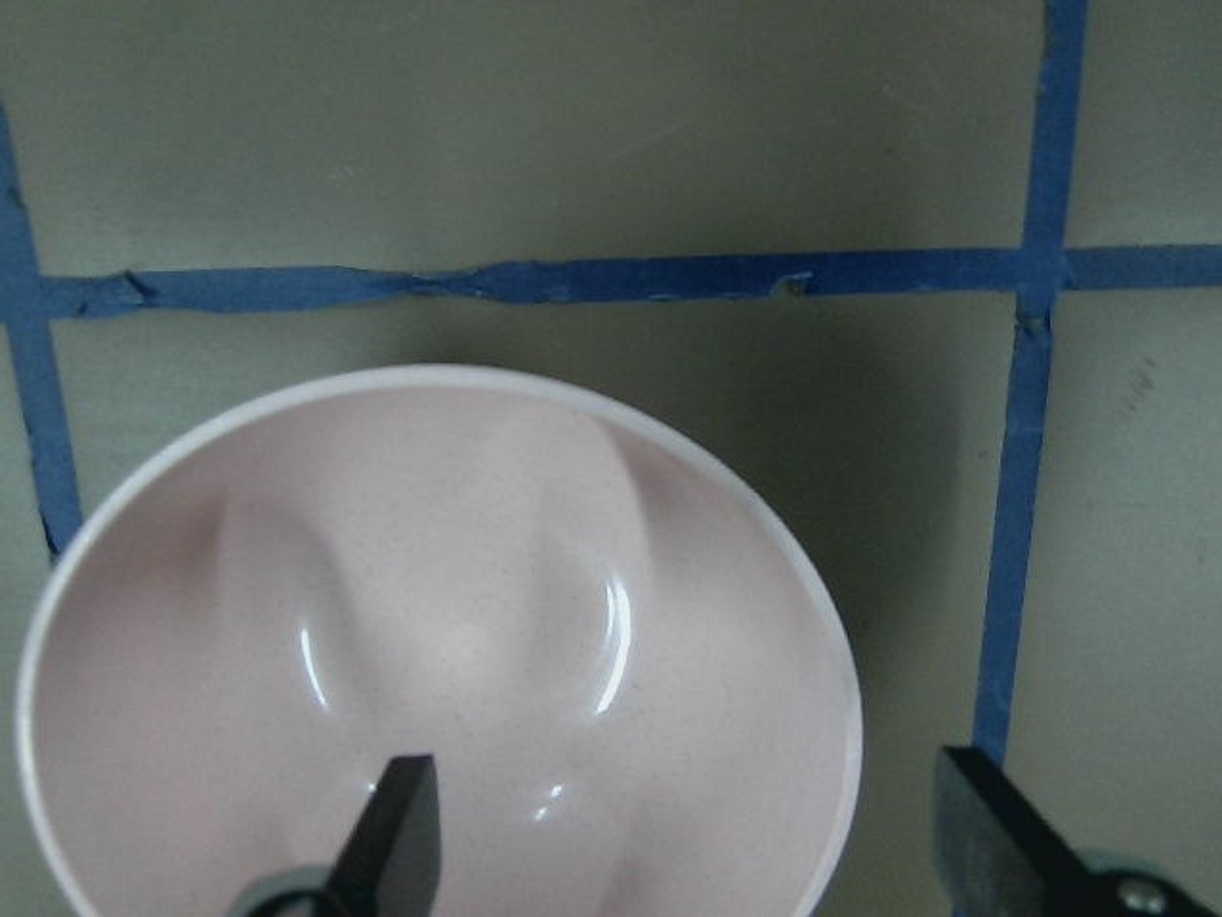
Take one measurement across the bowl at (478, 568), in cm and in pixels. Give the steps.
Physical span ~ 15.4 cm
Edges: (27, 641), (846, 641)
Span in the image = 846 - 27 = 819 px
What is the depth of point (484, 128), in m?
0.193
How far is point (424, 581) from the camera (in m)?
0.218
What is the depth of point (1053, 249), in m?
0.205
